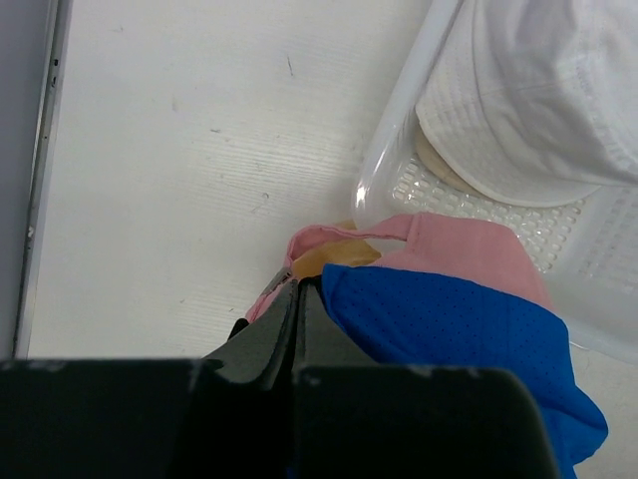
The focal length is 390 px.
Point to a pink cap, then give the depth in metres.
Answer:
[459, 248], 0.179 metres

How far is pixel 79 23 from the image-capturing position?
33.3cm

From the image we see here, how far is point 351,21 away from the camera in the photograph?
1.116ft

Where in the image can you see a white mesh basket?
(395, 149)

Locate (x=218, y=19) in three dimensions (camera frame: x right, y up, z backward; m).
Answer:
(-0.085, 0.194, -0.336)

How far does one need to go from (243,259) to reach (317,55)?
194 millimetres

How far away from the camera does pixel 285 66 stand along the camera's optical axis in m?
0.343

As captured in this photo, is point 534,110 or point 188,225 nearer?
point 534,110

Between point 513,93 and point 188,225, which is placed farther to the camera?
point 188,225

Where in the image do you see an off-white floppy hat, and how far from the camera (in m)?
(539, 89), 0.226 m

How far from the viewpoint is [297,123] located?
0.350 meters

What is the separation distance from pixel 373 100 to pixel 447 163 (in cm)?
8.7

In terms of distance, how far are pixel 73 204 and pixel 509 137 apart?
1.205 feet

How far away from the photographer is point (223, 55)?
1.117 ft

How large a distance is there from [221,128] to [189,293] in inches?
6.08

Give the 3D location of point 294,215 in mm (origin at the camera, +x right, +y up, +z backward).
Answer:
(-20, 26, -360)

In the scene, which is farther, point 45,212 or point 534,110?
point 45,212

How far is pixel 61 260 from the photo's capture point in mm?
358

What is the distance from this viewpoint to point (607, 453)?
402mm

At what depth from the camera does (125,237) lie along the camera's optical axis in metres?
0.357
